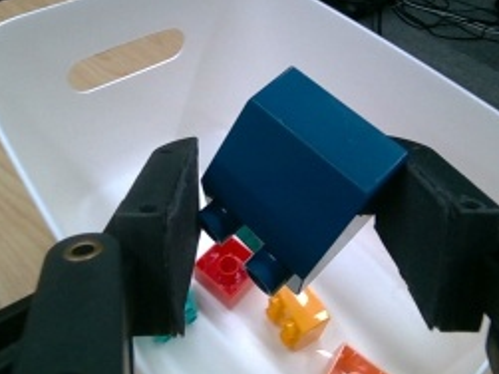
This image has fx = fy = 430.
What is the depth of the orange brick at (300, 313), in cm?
26.5
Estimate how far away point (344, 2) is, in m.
1.66
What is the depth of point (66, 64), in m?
0.25
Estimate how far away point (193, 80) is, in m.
0.33
